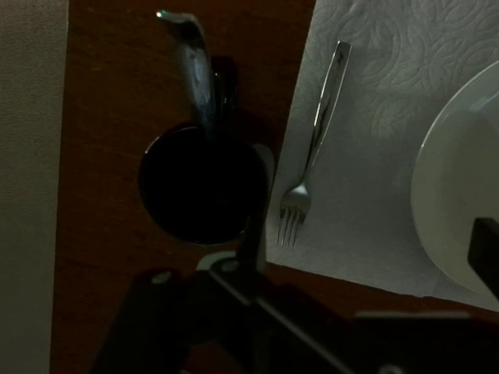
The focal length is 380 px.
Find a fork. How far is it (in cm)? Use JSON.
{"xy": [295, 203], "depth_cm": 34.6}
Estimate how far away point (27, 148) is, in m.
0.95
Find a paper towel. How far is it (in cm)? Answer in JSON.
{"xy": [427, 43], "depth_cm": 30.2}
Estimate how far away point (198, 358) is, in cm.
40.7
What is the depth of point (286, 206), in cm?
34.7
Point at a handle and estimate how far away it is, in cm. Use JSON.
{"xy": [330, 92], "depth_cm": 31.6}
